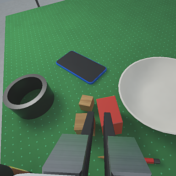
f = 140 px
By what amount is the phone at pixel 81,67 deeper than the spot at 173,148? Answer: Something like 15 centimetres.
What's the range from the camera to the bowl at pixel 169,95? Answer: About 29 centimetres.
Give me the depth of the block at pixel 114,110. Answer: Approximately 23 centimetres.
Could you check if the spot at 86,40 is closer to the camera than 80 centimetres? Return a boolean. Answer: True
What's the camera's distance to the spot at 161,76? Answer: 32 centimetres or so.
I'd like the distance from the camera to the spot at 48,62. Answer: It's roughly 43 centimetres from the lens.
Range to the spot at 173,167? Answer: That's 21 centimetres.
